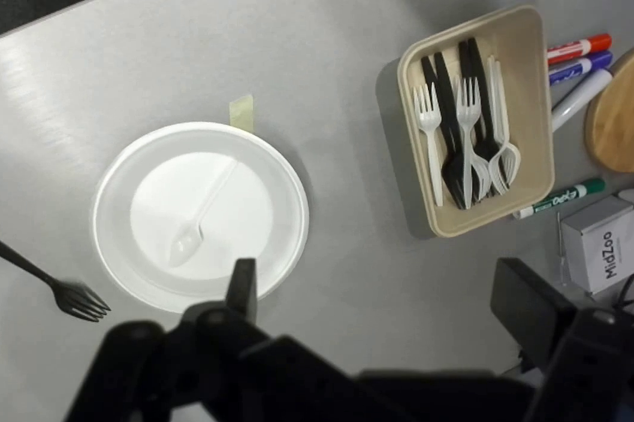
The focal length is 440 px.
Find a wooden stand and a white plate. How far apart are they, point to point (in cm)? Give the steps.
Wooden stand: at (630, 114), depth ≈ 51.6 cm
White plate: at (252, 233), depth ≈ 49.5 cm
Difference in the image plane ≈ 46.3 cm
Depth difference = 51.6 - 49.5 = 2.1 cm
Total distance = √(difference in the image plane² + depth difference²) = √(46.3² + 2.1²) = 46.3 cm
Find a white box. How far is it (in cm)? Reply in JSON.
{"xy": [603, 245], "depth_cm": 56.1}
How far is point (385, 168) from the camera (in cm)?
49.8
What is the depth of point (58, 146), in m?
0.423
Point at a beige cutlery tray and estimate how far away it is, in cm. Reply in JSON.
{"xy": [525, 198], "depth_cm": 50.2}
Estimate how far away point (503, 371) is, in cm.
67.7
